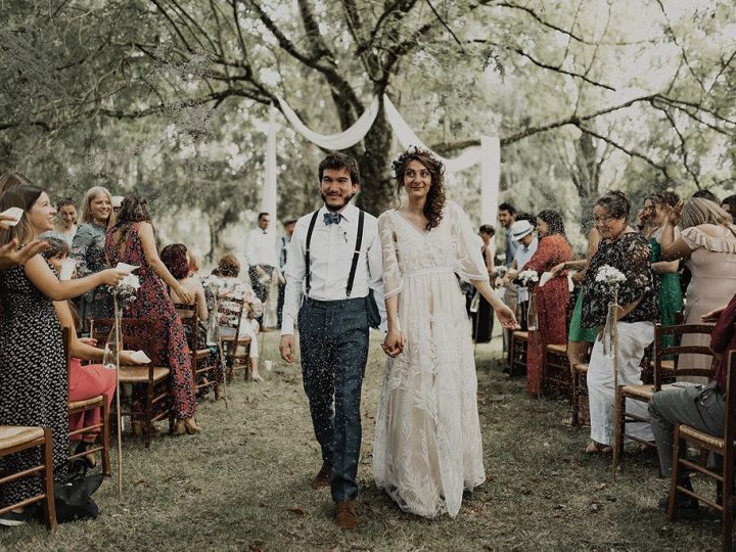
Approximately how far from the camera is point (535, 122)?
1602cm

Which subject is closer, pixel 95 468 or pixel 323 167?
pixel 323 167

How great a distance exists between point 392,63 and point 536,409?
6.71 meters

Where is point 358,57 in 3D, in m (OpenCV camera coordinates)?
(-0.17, -3.77, 12.57)

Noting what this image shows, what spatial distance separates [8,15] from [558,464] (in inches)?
368

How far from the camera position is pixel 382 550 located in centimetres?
388

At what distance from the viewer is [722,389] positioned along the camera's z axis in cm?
398

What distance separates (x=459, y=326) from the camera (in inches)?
179

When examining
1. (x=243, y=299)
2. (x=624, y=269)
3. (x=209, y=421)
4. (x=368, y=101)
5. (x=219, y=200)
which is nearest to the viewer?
(x=624, y=269)

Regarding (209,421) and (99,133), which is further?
(99,133)

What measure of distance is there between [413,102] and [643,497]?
38.2 ft

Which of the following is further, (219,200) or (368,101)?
(219,200)

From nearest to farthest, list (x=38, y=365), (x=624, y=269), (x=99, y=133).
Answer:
(x=38, y=365)
(x=624, y=269)
(x=99, y=133)

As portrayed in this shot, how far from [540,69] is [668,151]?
3.01 m

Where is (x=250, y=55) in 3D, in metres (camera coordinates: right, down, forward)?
(-2.32, -4.36, 14.36)

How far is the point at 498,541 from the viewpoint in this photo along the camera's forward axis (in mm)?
4053

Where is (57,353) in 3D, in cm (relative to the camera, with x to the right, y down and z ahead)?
(-184, 46, 431)

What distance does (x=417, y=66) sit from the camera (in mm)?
12172

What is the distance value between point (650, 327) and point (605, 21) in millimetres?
9277

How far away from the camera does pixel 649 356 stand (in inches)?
235

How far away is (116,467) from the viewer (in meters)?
5.48

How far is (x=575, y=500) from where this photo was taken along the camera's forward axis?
4699 mm

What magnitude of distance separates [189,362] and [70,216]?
2.97 meters
